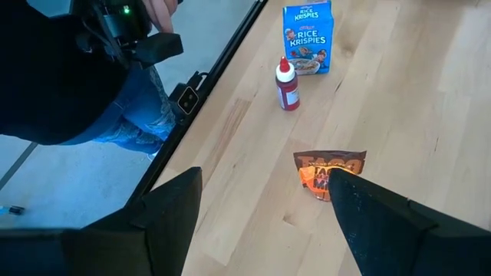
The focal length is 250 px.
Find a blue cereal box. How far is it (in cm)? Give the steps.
Position in the image: (308, 19)
Edges: (284, 40), (331, 36)
Size in the image = sqrt((331 - 284)^2 + (40 - 36)^2) = 47 px
Real size ≈ 7.4 cm
Depth = focal length * real size / size in the image = 250 * 7.4 / 47 = 39.4 cm
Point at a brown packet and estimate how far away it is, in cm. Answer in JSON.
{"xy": [316, 162], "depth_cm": 29.9}
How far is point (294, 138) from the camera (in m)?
0.426
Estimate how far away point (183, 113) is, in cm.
47.7
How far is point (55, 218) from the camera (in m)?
1.478
